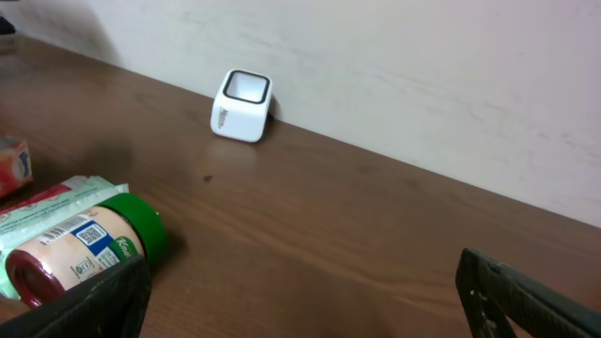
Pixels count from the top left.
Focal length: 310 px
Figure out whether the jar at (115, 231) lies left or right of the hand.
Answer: Left
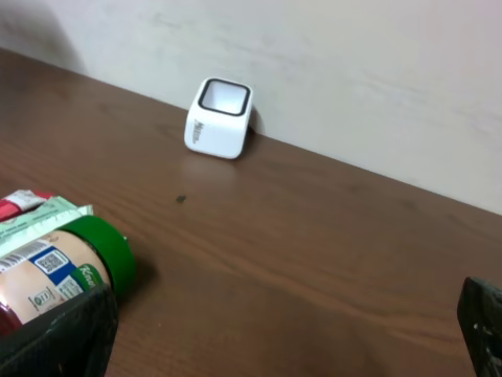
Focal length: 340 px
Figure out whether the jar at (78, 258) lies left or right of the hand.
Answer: Left
